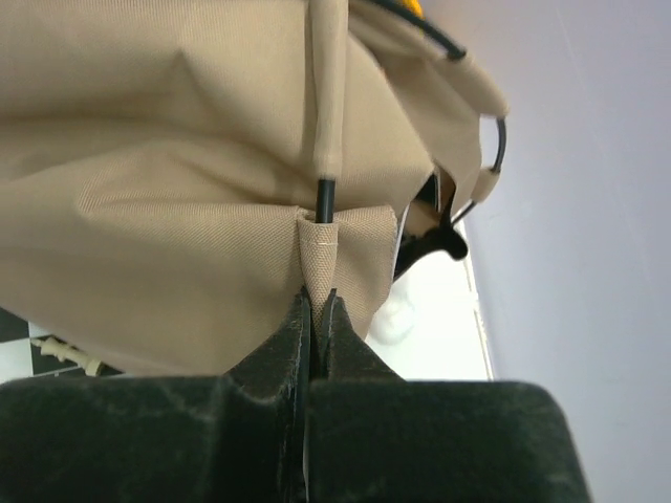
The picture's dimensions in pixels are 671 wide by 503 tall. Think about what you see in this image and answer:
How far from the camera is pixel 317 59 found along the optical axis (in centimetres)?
14.0

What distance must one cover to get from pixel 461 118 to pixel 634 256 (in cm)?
34.4

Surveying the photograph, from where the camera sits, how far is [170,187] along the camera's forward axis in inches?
6.30

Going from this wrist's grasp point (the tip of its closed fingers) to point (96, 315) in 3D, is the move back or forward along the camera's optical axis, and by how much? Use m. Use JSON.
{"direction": "forward", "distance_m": 0.057}

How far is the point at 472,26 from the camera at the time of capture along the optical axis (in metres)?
0.66

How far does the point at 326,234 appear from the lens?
0.13 metres

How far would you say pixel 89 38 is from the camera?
0.14m

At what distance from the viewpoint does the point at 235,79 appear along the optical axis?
13.7 cm

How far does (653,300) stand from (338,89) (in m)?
0.44

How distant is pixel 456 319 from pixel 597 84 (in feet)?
1.14

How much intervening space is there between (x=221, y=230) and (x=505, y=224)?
540 mm

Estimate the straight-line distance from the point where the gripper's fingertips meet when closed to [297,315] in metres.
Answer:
0.03

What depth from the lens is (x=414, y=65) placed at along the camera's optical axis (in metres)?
0.19

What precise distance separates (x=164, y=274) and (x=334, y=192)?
0.260 feet

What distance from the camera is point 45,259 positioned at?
0.19 m

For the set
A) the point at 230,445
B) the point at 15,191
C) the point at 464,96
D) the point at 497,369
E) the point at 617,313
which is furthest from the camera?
the point at 497,369

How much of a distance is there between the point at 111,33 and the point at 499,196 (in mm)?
571

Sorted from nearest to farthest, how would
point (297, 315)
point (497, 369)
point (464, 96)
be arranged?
point (297, 315) < point (464, 96) < point (497, 369)

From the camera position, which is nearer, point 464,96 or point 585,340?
point 464,96

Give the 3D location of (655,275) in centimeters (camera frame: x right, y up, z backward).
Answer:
(32.8, -2.2, -42.0)

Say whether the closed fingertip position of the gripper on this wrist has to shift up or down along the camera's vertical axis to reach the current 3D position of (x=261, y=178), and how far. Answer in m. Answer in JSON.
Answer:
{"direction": "up", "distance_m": 0.048}

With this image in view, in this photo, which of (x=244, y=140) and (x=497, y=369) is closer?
(x=244, y=140)

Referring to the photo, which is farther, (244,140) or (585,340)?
(585,340)

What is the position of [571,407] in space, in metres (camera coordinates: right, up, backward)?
(0.287, -0.189, -0.501)

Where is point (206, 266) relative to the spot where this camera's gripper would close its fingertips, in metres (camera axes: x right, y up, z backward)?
(-0.044, 0.015, -0.005)

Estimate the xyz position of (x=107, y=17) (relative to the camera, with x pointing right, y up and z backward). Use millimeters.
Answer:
(-76, 78, -134)

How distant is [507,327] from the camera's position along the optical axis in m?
0.59
